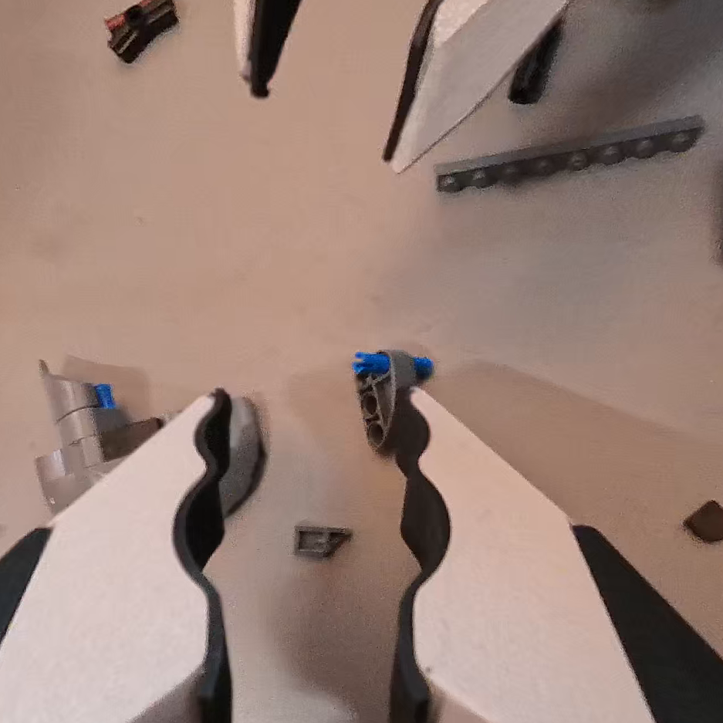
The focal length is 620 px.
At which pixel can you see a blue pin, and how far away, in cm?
[373, 364], 15.6 cm

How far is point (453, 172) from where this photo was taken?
0.595 ft

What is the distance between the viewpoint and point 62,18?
233mm

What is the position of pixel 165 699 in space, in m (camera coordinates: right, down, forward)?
(-0.021, 0.037, 0.061)

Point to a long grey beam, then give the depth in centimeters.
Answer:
(568, 157), 17.8 centimeters

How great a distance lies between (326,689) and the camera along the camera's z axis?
0.490 feet

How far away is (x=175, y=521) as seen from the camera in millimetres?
88

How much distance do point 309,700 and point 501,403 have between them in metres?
0.09

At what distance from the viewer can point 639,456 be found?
0.16 meters

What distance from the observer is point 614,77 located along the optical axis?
18.8 centimetres

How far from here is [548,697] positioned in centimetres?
6.5

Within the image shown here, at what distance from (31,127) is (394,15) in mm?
126

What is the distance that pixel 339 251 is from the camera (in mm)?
187

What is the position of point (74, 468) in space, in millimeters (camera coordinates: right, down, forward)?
(-80, 31, 163)
